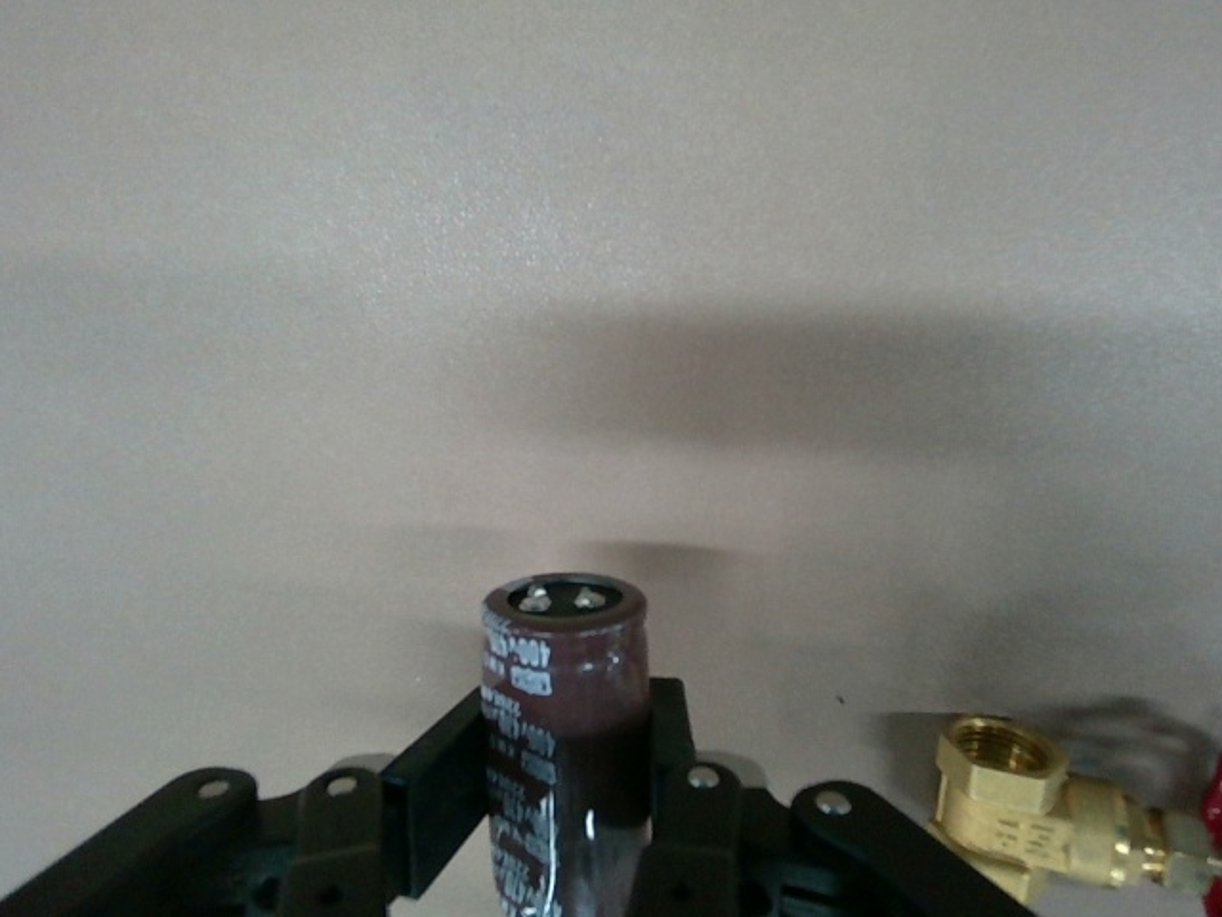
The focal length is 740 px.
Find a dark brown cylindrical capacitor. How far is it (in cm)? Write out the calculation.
Location: (566, 650)
Endpoints: (489, 745), (646, 745)
Apparent size = 646 - 489 = 157 px
Real size ≈ 2.7 cm
Depth = focal length * real size / apparent size = 740 * 2.7 / 157 = 12.7 cm
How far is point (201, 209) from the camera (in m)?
0.175
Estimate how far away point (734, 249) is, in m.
0.165
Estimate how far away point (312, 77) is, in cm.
16.7
